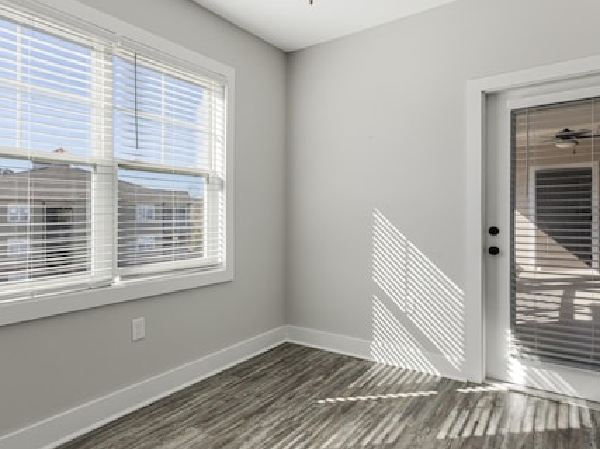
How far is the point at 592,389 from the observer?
2699mm

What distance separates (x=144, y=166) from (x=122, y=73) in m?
0.57

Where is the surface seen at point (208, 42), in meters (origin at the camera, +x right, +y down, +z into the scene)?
(-0.69, -1.36, 3.05)

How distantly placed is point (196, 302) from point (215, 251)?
1.43ft

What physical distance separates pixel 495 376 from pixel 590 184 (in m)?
1.43

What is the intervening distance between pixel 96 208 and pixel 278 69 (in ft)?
7.27

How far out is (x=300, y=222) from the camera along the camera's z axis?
3.87 metres

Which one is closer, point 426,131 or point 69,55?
point 69,55

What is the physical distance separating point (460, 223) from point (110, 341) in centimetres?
247

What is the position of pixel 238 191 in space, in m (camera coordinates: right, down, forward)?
(-0.52, -0.27, 3.37)

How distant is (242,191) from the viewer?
342 centimetres

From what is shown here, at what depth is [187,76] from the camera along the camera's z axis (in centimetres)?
292

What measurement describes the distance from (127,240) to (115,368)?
767 millimetres

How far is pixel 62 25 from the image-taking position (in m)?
2.15

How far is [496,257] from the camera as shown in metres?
3.02

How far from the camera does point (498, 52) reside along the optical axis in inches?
115

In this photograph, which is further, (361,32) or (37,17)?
(361,32)

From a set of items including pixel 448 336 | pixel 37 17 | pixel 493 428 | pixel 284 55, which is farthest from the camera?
pixel 284 55

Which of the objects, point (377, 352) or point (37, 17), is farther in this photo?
point (377, 352)

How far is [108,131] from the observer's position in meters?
2.38

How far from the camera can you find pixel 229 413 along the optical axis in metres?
2.50

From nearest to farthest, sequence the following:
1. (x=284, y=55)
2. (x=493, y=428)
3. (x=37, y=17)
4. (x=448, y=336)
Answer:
(x=37, y=17)
(x=493, y=428)
(x=448, y=336)
(x=284, y=55)

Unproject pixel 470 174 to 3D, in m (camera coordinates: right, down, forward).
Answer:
(1.19, -0.35, 3.01)
